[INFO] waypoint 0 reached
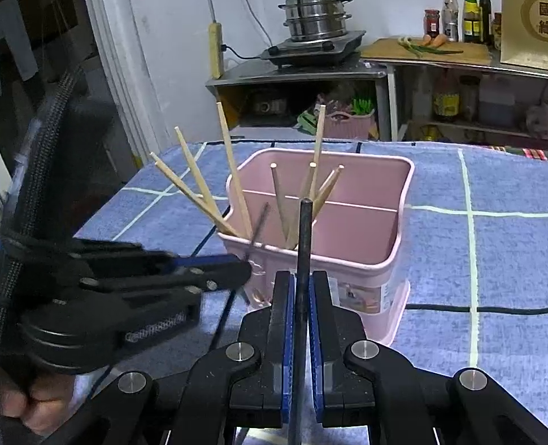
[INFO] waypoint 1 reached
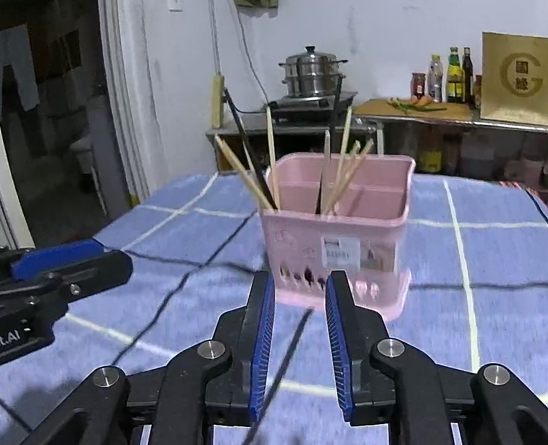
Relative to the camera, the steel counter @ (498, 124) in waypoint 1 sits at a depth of 96.2 centimeters.
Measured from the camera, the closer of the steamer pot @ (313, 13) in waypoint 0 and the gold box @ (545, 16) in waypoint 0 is the gold box.
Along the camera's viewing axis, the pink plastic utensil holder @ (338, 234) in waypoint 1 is 31.4 centimeters out.
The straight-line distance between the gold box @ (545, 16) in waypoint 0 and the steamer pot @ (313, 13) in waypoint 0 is 83.8 centimeters.
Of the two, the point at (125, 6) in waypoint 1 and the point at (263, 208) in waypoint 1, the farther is the point at (125, 6) in waypoint 1.
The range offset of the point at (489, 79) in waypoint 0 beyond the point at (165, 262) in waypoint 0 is 90.6 centimeters.
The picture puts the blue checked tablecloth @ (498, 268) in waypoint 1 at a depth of 35.7 centimeters.
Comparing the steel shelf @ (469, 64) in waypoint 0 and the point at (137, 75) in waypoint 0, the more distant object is the point at (137, 75) in waypoint 0.
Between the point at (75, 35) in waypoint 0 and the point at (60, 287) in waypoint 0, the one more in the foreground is the point at (60, 287) in waypoint 0.
